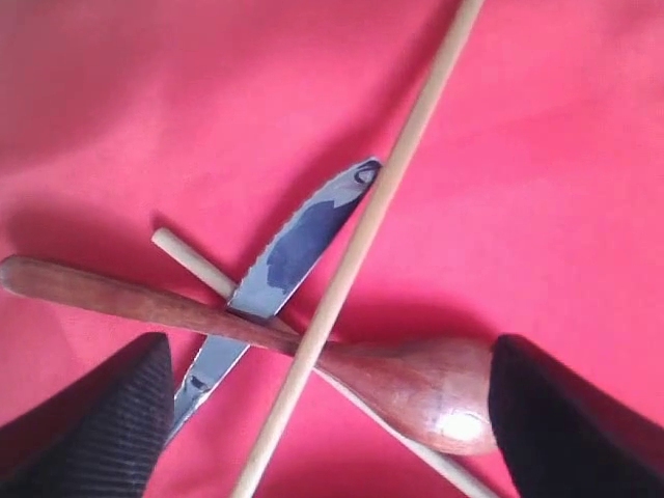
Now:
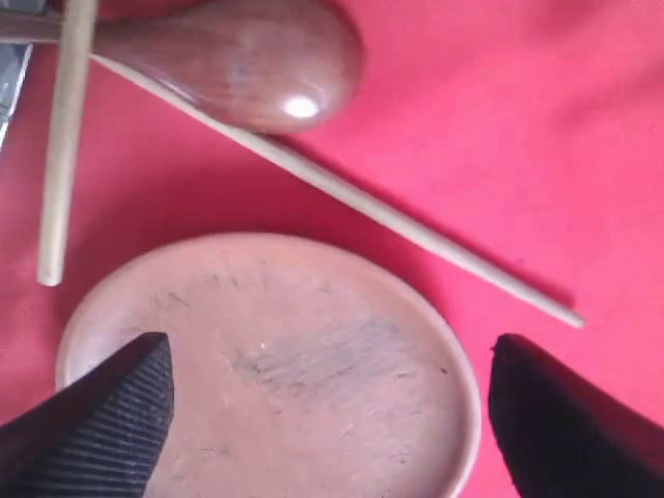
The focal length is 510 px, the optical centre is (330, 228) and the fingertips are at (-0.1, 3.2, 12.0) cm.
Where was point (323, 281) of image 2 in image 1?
out of view
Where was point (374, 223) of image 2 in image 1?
out of view
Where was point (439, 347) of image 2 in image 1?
out of view
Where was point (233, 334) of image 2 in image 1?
out of view
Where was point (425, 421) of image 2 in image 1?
out of view
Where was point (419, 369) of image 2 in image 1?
out of view
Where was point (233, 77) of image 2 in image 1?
[431, 412]
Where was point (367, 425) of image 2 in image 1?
out of view
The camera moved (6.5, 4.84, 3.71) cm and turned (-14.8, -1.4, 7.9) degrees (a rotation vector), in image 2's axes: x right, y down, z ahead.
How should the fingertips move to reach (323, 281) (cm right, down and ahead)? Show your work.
In image 1: out of view, so can't triangulate
Depth by eye ≈ 16.2 cm
Right of the camera = (x - centre x) × depth / focal length = (323 - 330) × 16.2 / 510 = -0.2 cm
Down from the camera = (y - centre y) × depth / focal length = (281 - 228) × 16.2 / 510 = 1.7 cm
Offset = (right, down, depth) - fingertips = (-0.2, 1.7, 16.2) - (-0.1, 3.2, 12.0) = (-0.1, -1.5, 4.2) cm
Would the fingertips close on that exact spot? no
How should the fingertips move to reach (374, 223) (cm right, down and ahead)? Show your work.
In image 1: out of view, so can't triangulate
Depth by eye ≈ 16.0 cm
Right of the camera = (x - centre x) × depth / focal length = (374 - 330) × 16.0 / 510 = 1.4 cm
Down from the camera = (y - centre y) × depth / focal length = (223 - 228) × 16.0 / 510 = -0.2 cm
Offset = (right, down, depth) - fingertips = (1.4, -0.2, 16.0) - (-0.1, 3.2, 12.0) = (1.5, -3.4, 4.0) cm
Would the fingertips close on that exact spot? no
